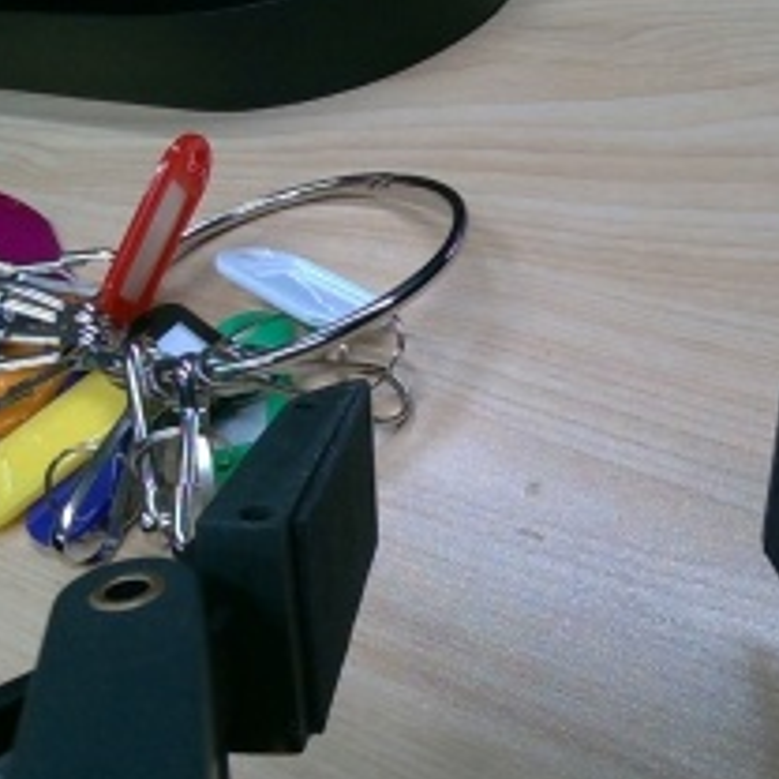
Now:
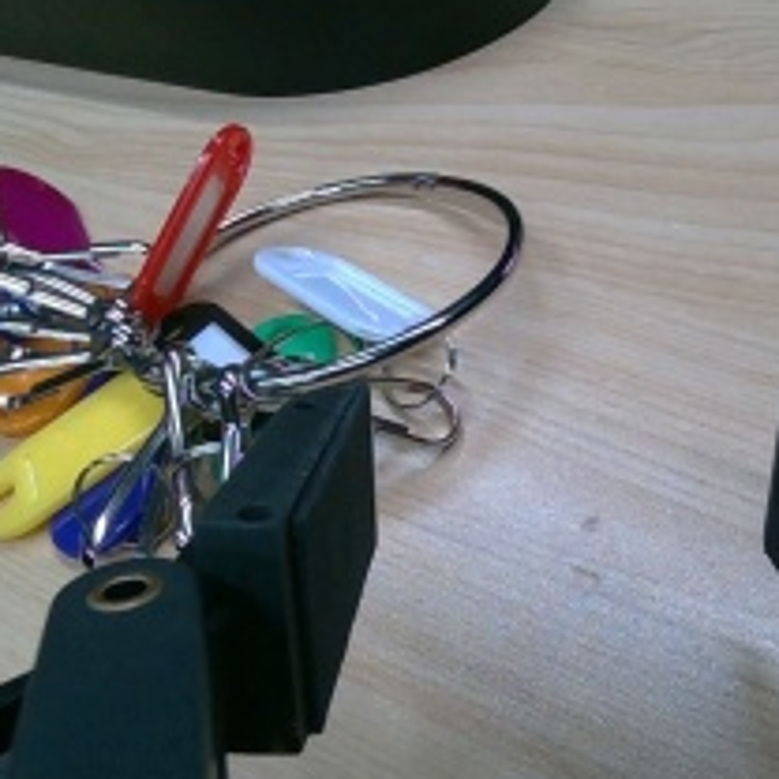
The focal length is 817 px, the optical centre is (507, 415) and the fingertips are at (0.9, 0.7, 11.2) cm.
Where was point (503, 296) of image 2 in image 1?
[447, 280]
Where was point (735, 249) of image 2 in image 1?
[674, 227]
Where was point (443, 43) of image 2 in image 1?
[398, 50]
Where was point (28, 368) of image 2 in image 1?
[1, 371]
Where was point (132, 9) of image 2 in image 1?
[98, 34]
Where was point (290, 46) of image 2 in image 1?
[249, 61]
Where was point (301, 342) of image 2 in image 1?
[258, 333]
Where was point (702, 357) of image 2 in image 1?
[640, 329]
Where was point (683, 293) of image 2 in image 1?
[624, 272]
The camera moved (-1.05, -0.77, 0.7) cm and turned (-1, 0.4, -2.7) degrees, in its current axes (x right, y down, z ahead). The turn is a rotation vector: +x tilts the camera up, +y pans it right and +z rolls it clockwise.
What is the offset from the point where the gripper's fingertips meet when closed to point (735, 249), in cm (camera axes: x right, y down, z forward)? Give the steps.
Match in image 1: (674, 227)
Lens distortion: small
Without the rotation = (674, 227) rotated by (1, -0.4, 2.7) degrees = (678, 220)
Parallax in x = 678 - 735 = -57 px
Pixels from centre = 678 - 507 = 171 px
Depth = (focal length * move right - pixels from centre * move ahead) / parallax = (817 * (-1.05) - 171 * 0.7) / (-57) = (-857.85 - 119.7) / (-57) = -977.55 / (-57) = 17.1 cm
Right of the camera = (x - centre x) * depth / focal length = (735 - 507) * 17.1 / 817 = 4.8 cm
Down from the camera = (y - centre y) * depth / focal length = (249 - 415) * 17.1 / 817 = -3.5 cm
Offset = (right, down, depth) - fingertips = (4.8, -3.5, 17.1) - (0.9, 0.7, 11.2) = (3.9, -4.2, 5.9) cm
Between the fingers? no
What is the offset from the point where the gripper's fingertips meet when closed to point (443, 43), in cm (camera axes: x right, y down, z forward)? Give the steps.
Match in image 1: (398, 50)
Lens distortion: small
Without the rotation = (398, 50) rotated by (1, -0.4, 2.7) degrees = (409, 28)
Parallax in x = 409 - 443 = -34 px
Pixels from centre = 409 - 507 = -98 px
Depth = (focal length * move right - pixels from centre * move ahead) / parallax = (817 * (-1.05) - (-98) * 0.7) / (-34) = (-857.85 - (-68.6)) / (-34) = -789.25 / (-34) = 23.2 cm
Right of the camera = (x - centre x) * depth / focal length = (443 - 507) * 23.2 / 817 = -1.8 cm
Down from the camera = (y - centre y) * depth / focal length = (43 - 415) * 23.2 / 817 = -10.6 cm
Offset = (right, down, depth) - fingertips = (-1.8, -10.6, 23.2) - (0.9, 0.7, 11.2) = (-2.7, -11.3, 12.0) cm
Between the fingers? no
